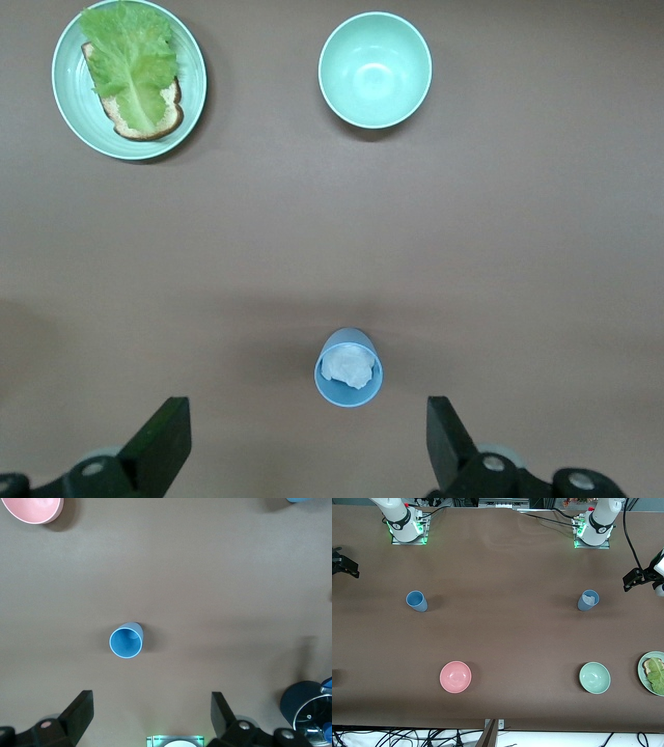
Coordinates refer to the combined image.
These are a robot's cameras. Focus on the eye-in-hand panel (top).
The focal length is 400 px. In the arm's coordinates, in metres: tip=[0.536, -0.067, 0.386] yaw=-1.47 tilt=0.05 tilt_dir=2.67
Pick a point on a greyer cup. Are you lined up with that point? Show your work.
Greyer cup: at (351, 367)
Spot straight below the gripper: (336, 260)
Error right in the image ≈ 0.018 m
Error up in the image ≈ -0.129 m
Image right, in the arm's axes = (cos(yaw), sin(yaw)) = (cos(-1.47), sin(-1.47)) = (0.101, -0.995)
Image up, in the arm's axes = (-sin(yaw), cos(yaw)) = (0.995, 0.101)
Move = error right * image right + error up * image up = 0.018 * (0.101, -0.995) + (-0.129) * (0.995, 0.101) = (-0.127, -0.031) m
Goal = tip + move = (0.536, -0.067) + (-0.127, -0.031) = (0.409, -0.098) m
Length of the move = sqrt((-0.127)^2 + (-0.031)^2) = 0.131 m
Lined up (within 0.02 m)? 0.131 >= 0.02, so no
